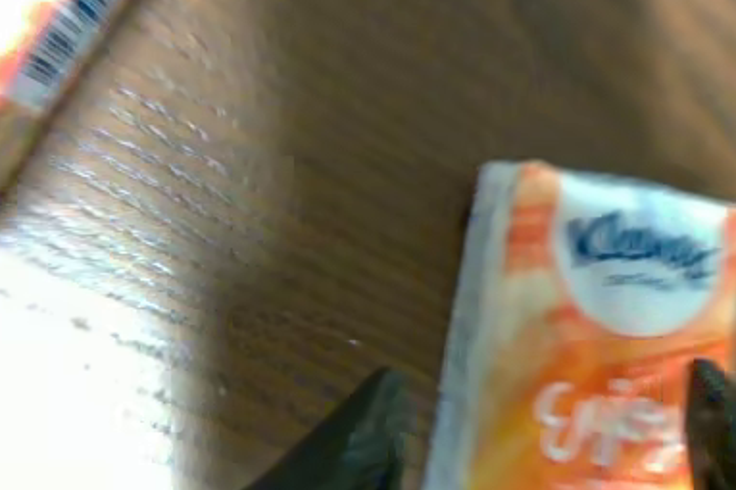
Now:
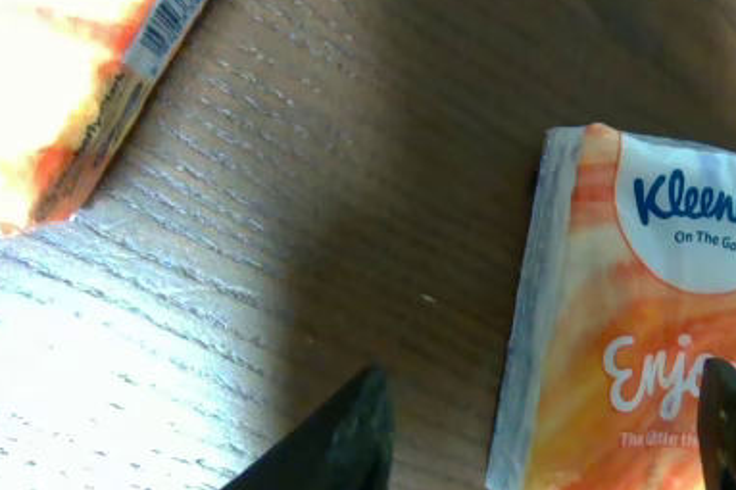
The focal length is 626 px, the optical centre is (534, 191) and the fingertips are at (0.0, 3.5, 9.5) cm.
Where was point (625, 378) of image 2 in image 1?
[558, 425]
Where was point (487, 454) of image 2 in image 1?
out of view
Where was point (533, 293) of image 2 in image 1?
[465, 335]
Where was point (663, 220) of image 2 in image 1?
[601, 262]
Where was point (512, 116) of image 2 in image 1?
[444, 147]
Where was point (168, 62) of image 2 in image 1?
[63, 92]
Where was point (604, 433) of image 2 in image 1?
[537, 483]
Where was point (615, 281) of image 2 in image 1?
[550, 326]
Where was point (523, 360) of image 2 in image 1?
[455, 406]
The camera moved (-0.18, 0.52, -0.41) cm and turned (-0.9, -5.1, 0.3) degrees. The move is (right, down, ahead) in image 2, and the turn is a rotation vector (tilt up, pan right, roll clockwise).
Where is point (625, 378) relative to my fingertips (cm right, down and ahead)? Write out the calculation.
Match in image 1: (558, 425)
Lens distortion: small
Corrected for the turn = (558, 425) rotated by (0.9, 5.1, -0.3) degrees = (615, 415)
Disparity in y = 415 - 378 = 37 px
Pixels from centre = 415 - 191 = 224 px
Depth = (focal length · move down - pixels from centre · move ahead) / disparity = (626 · 0.52 - 224 · (-0.41)) / 37 = (325.52 - (-91.84)) / 37 = 417.36 / 37 = 11.3 cm
Right of the camera = (x - centre x) · depth / focal length = (625 - 534) · 11.3 / 626 = 1.6 cm
Down from the camera = (y - centre y) · depth / focal length = (378 - 191) · 11.3 / 626 = 3.4 cm
Offset = (right, down, depth) - fingertips = (1.6, 3.4, 11.3) - (0.0, 3.5, 9.5) = (1.6, -0.1, 1.8) cm
Would the fingertips close on that exact spot? no
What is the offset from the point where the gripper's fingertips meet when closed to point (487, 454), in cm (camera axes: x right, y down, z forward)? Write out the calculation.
Match in image 1: out of view, so can't triangulate
Depth ≈ 12.7 cm
Right of the camera = (x - centre x) · depth / focal length = (487 - 534) · 12.7 / 626 = -1.0 cm
Down from the camera = (y - centre y) · depth / focal length = (454 - 191) · 12.7 / 626 = 5.3 cm
Offset = (right, down, depth) - fingertips = (-1.0, 5.3, 12.7) - (0.0, 3.5, 9.5) = (-1.0, 1.8, 3.2) cm
Would the fingertips close on that exact spot? no
